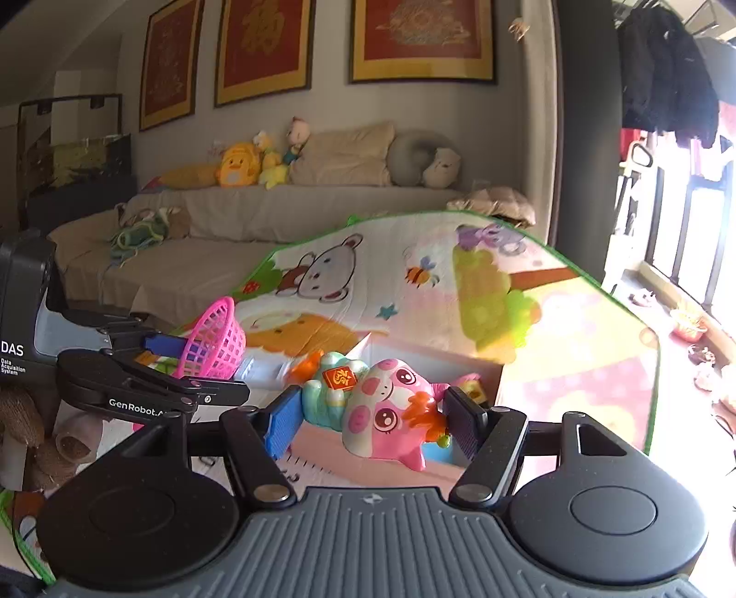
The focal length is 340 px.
> What distance is there between the spot at pixel (278, 358) and the spot at pixel (510, 86)?
1: 47.3 cm 2: 82.6 cm 3: 252.1 cm 4: 144.3 cm
4: 144.3 cm
> What depth would a depth sensor at the camera report for the spot at pixel (189, 77)?
1: 77.5 cm 2: 353.1 cm 3: 36.3 cm 4: 165.4 cm
4: 165.4 cm
> Measure the spot at pixel (209, 145) to the spot at pixel (189, 77), straight line.
1: 119.2 cm 2: 241.9 cm 3: 58.8 cm
3: 58.8 cm
> Work out how far the spot at pixel (215, 535) is from the spot at pixel (625, 182).
1: 80.7 cm 2: 167.3 cm 3: 39.0 cm 4: 346.6 cm
2: 167.3 cm
> Distance from camera to the spot at pixel (510, 86): does it exceed 200 cm?
1: No 2: Yes
1: No
